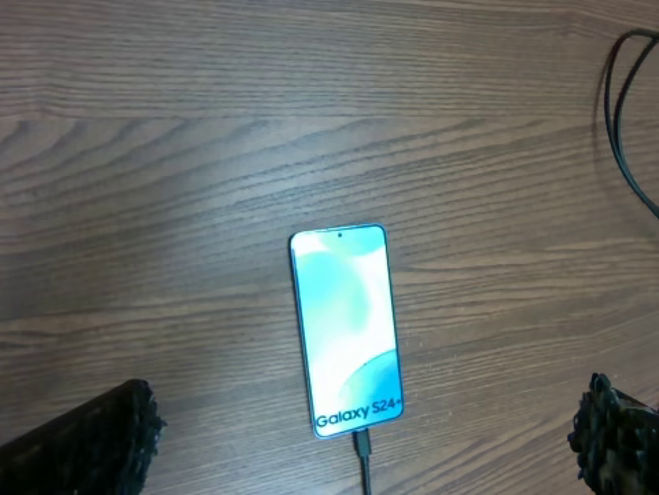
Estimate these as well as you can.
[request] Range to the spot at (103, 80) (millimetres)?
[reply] 304
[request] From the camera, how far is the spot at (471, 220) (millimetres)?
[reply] 378
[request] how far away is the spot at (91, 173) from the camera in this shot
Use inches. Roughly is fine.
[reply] 12
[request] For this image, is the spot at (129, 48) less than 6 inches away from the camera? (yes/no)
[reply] No
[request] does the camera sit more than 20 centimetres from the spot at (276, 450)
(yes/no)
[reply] Yes
